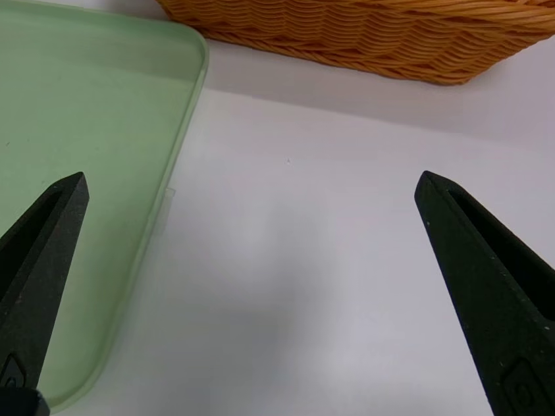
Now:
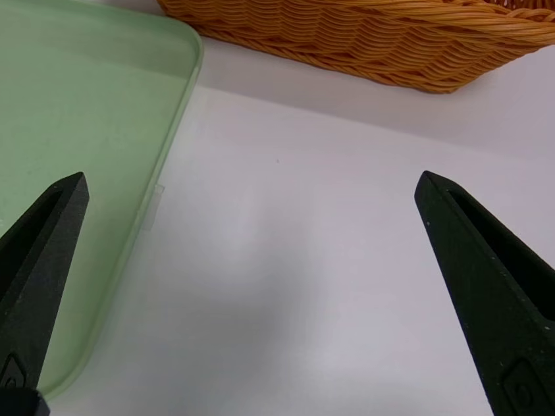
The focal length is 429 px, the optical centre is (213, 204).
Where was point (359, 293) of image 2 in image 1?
[375, 292]
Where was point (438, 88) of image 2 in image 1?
[449, 80]
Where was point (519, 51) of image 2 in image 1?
[531, 39]
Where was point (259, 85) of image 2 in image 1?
[267, 85]
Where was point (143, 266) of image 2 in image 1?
[157, 270]
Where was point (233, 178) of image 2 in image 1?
[243, 180]
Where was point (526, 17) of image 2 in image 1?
[537, 3]
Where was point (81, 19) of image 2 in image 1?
[88, 28]
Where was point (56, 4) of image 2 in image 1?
[63, 14]
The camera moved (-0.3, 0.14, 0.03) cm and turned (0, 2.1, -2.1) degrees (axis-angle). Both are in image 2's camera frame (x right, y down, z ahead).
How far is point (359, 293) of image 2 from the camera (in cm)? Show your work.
In image 1: (375, 292)
Lens distortion: small
Without the rotation = (375, 292) rotated by (0, -2.1, 2.1) degrees = (354, 296)
Parallax in x = 354 − 359 = -5 px, too small to triangulate
Depth ≈ 23.6 cm
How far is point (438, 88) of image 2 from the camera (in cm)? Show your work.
In image 1: (449, 80)
Lens distortion: small
Without the rotation = (449, 80) rotated by (0, -2.1, 2.1) degrees = (433, 91)
Parallax in x = 433 − 438 = -5 px, too small to triangulate
Depth ≈ 29.4 cm
